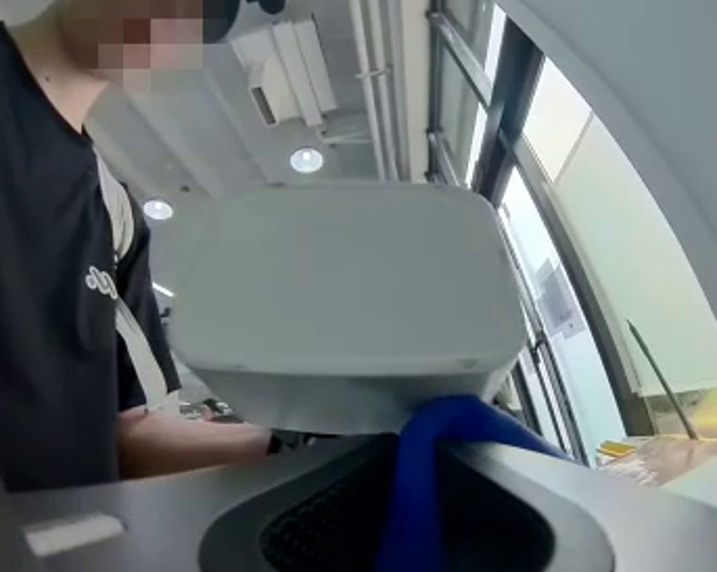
What is the depth value of point (404, 46)? Answer: 2.91 metres
What's the z-distance of point (429, 109) from the camera? Answer: 3.77 metres
Distance from point (534, 245) to point (653, 30)? Answer: 1.64 metres
How much farther into the scene does point (205, 188) lie than point (653, 30)? Answer: 4.94 metres
